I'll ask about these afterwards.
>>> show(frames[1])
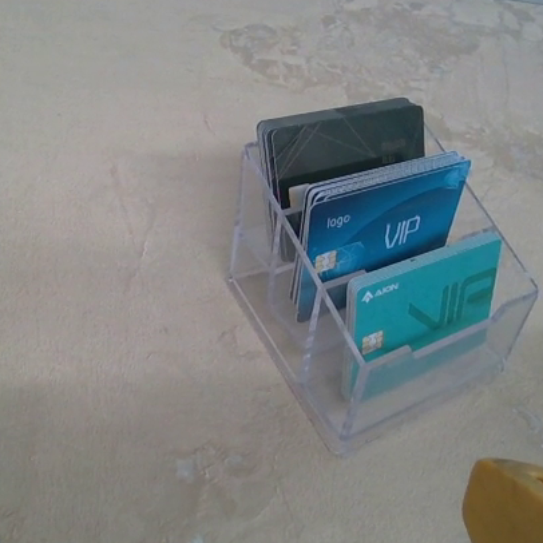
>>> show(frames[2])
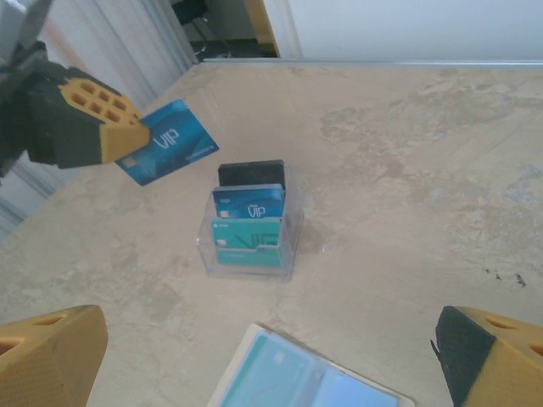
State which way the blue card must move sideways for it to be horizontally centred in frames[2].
Right
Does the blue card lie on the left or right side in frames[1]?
Right
